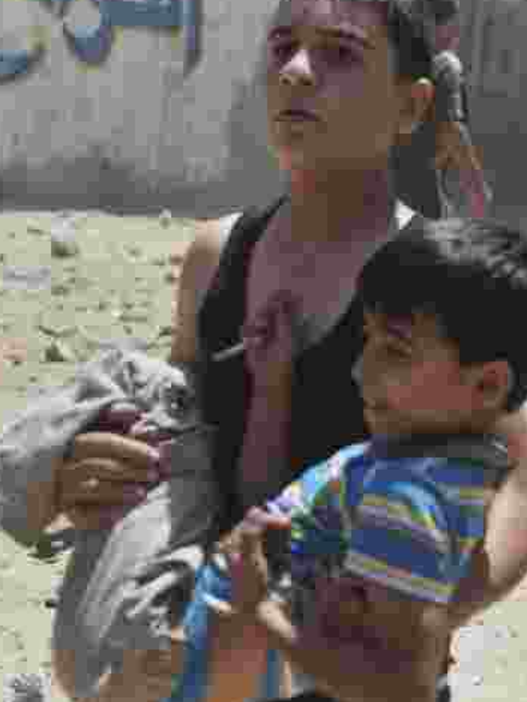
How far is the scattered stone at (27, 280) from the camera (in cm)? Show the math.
Edge pixels: (0, 280), (54, 278)
Actual span ~ 26.7 cm
Apparent span = sqrt((54 - 0)**2 + (280 - 278)**2) = 54 px
Focal length ~ 1710 px
Depth = focal length * actual span / apparent span = 1710 * 26.7 / 54 = 845.5 cm
